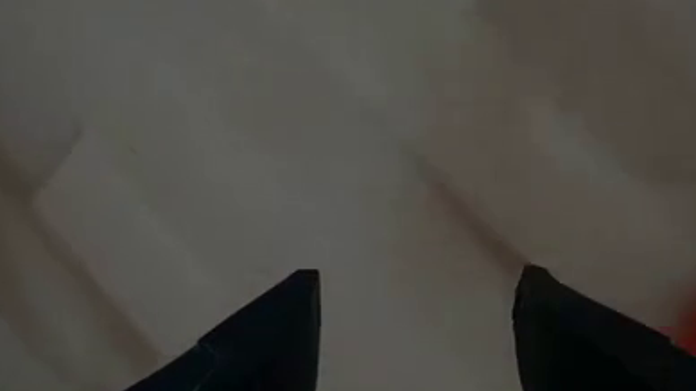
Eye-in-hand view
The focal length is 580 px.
- Depth reading at the surface at (253, 160)?
(a) 22.9 centimetres (b) 49.8 centimetres
- (a) 22.9 centimetres
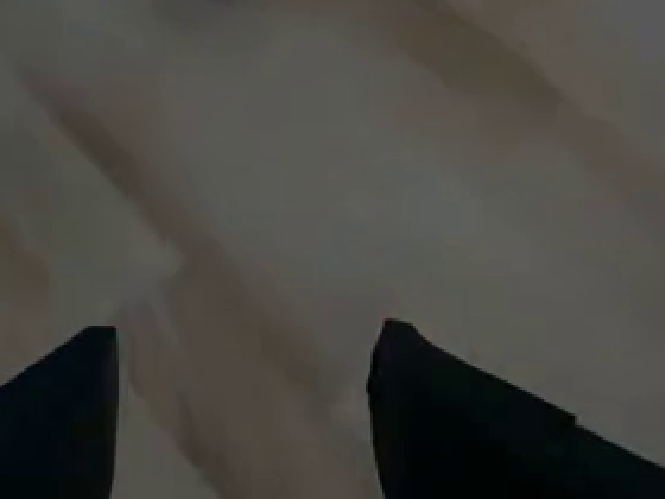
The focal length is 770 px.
- Depth reading at the surface at (321, 274)?
(a) 80.5 centimetres (b) 48.1 centimetres (c) 28.7 centimetres (d) 134.7 centimetres
- (c) 28.7 centimetres
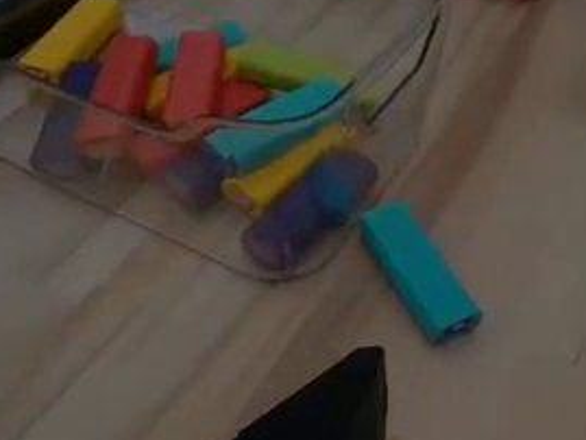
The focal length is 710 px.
- Depth reading at the surface at (205, 388)?
(a) 15.0 centimetres (b) 61.9 centimetres (c) 125.7 centimetres (d) 30.5 centimetres
- (d) 30.5 centimetres
